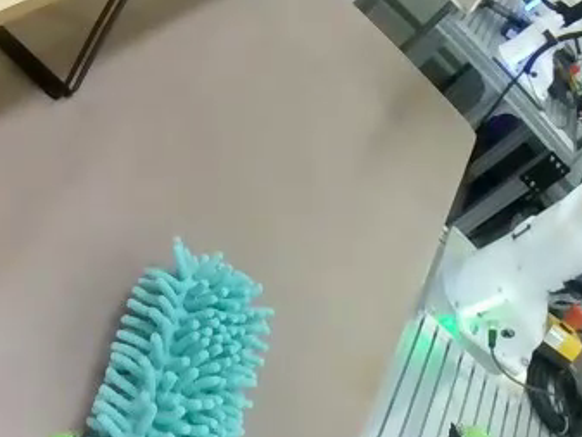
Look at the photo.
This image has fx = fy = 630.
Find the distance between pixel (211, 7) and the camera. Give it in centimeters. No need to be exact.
75
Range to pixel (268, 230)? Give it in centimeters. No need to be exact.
60
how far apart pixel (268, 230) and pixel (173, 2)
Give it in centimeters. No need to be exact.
31
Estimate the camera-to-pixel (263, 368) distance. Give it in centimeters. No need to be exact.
51
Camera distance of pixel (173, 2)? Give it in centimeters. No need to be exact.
71
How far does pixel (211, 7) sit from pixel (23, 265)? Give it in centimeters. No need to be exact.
45
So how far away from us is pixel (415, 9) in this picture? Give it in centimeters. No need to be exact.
330
